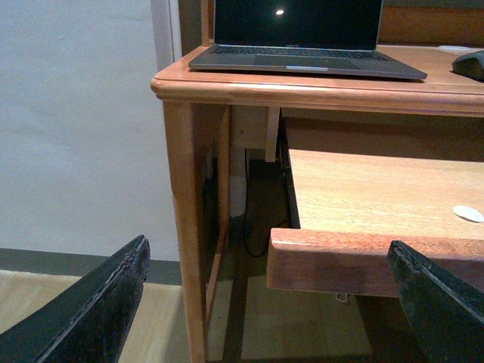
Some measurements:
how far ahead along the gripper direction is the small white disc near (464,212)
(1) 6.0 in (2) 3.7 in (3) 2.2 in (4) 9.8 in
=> (1)
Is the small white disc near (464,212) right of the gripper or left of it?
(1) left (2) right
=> (2)
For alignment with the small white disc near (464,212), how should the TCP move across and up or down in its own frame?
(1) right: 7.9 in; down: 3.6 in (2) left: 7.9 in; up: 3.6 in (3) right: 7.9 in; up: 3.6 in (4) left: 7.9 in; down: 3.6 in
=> (1)
